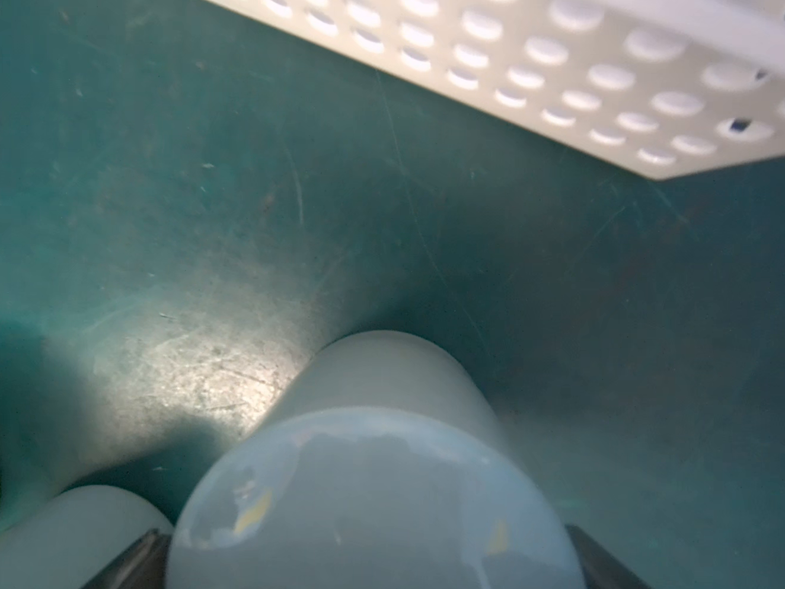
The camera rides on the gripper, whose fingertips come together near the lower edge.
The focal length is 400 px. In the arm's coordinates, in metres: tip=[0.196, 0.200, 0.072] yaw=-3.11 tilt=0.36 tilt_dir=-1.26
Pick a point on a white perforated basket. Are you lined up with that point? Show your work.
White perforated basket: at (675, 84)
Where the gripper would land: (354, 565)
Gap right in the image ~ 0.070 m
Gap up in the image ~ 0.105 m
Image right, in the arm's axes = (cos(yaw), sin(yaw)) = (cos(-3.11), sin(-3.11)) = (-1.000, -0.032)
Image up, in the arm's axes = (-sin(yaw), cos(yaw)) = (0.032, -1.000)
Move = gap right * image right + gap up * image up = 0.070 * (-1.000, -0.032) + 0.105 * (0.032, -1.000) = (-0.067, -0.107) m
New position = tip + move = (0.196, 0.200) + (-0.067, -0.107) = (0.129, 0.093) m
Distance to move = sqrt((-0.067)**2 + (-0.107)**2) = 0.126 m
Lined up (within 0.02 m)? 0.126 >= 0.02, so no
